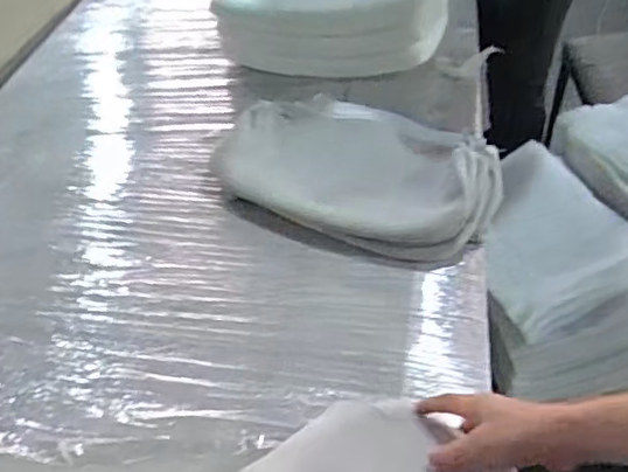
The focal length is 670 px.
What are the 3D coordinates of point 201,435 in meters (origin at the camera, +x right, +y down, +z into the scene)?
(-0.132, 0.232, 0.782)

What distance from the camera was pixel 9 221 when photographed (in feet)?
3.730

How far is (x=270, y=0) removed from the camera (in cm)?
146.4

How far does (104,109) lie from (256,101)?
35.9 cm

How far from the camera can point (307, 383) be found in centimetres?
82.1

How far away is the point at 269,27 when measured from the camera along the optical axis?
128.6cm

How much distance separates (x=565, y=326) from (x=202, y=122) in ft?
2.620

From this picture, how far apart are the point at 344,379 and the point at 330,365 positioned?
0.031m

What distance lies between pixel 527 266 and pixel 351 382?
2.174ft

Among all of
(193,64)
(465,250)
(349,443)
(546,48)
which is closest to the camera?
(349,443)

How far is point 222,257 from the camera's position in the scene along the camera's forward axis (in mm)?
1002

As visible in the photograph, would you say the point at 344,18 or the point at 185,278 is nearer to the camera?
the point at 185,278

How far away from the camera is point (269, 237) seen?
3.299ft

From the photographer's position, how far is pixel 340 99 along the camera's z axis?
1.256m

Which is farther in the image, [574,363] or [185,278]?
[574,363]

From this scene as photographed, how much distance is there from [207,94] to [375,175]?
1.493 feet

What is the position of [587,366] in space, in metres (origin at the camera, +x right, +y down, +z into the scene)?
(0.538, 0.256, 1.316)

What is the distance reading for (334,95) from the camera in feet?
4.147

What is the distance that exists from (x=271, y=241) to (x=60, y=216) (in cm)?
38.3

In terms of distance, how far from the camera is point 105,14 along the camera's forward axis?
168.8 centimetres

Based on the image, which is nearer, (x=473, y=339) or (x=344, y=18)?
(x=473, y=339)

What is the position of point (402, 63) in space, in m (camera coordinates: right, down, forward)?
(0.170, -0.332, 1.289)

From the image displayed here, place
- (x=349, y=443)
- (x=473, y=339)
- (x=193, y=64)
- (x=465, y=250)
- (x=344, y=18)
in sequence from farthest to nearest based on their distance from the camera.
(x=193, y=64) → (x=344, y=18) → (x=465, y=250) → (x=473, y=339) → (x=349, y=443)
